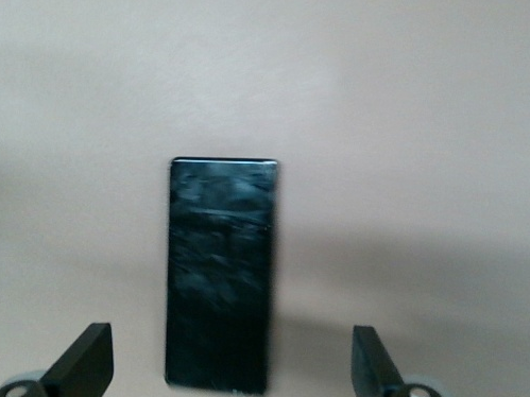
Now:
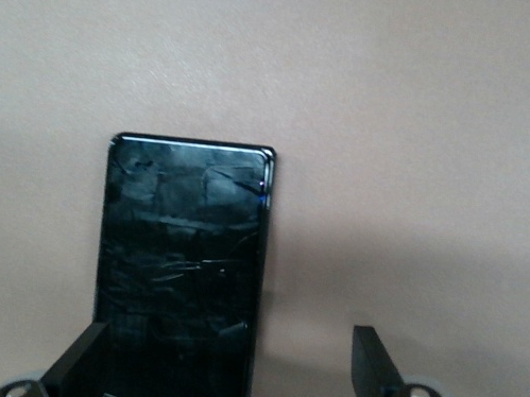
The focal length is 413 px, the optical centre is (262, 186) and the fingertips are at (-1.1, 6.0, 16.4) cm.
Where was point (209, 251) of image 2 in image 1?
[237, 229]
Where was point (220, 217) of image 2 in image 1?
[245, 208]
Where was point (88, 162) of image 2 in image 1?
[156, 178]
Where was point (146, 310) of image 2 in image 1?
[200, 270]
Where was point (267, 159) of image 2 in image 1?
[273, 167]
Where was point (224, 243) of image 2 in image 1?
[249, 226]
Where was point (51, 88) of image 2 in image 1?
[128, 132]
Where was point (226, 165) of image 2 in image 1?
[245, 173]
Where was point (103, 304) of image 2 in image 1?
[172, 270]
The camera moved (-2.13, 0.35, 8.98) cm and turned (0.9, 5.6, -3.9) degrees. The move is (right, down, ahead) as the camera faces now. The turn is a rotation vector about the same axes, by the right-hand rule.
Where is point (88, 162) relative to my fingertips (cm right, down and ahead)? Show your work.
Match in image 1: (156, 178)
Lens distortion: small
Without the rotation = (156, 178) rotated by (-0.9, -5.6, 3.9) degrees = (112, 176)
Disparity in x = 112 - 88 = 24 px
Pixels from centre = 112 - 262 = -150 px
Depth = (focal length * move right - pixels from centre * move ahead) / disparity = (413 * (-2.13) - (-150) * 8.98) / 24 = (-879.69 - (-1347)) / 24 = 467.31 / 24 = 19.5 cm
Right of the camera = (x - centre x) * depth / focal length = (88 - 262) * 19.5 / 413 = -8.2 cm
Down from the camera = (y - centre y) * depth / focal length = (162 - 186) * 19.5 / 413 = -1.1 cm
Offset = (right, down, depth) - fingertips = (-8.2, -1.1, 19.5) - (-1.1, 6.0, 16.4) = (-7.1, -7.1, 3.1) cm
Between the fingers? no
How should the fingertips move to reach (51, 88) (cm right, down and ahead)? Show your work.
Match in image 1: (128, 132)
Lens distortion: small
Without the rotation = (128, 132) rotated by (-0.9, -5.6, 3.9) degrees = (86, 126)
Disparity in y = 126 - 88 = 38 px
Pixels from centre = 126 - 186 = -60 px
Depth = (focal length * move down - pixels from centre * move ahead) / disparity = (413 * 0.35 - (-60) * 8.98) / 38 = (144.55 - (-538.8)) / 38 = 683.35 / 38 = 18.0 cm
Right of the camera = (x - centre x) * depth / focal length = (51 - 262) * 18.0 / 413 = -9.2 cm
Down from the camera = (y - centre y) * depth / focal length = (88 - 186) * 18.0 / 413 = -4.3 cm
Offset = (right, down, depth) - fingertips = (-9.2, -4.3, 18.0) - (-1.1, 6.0, 16.4) = (-8.1, -10.3, 1.6) cm
Between the fingers? no
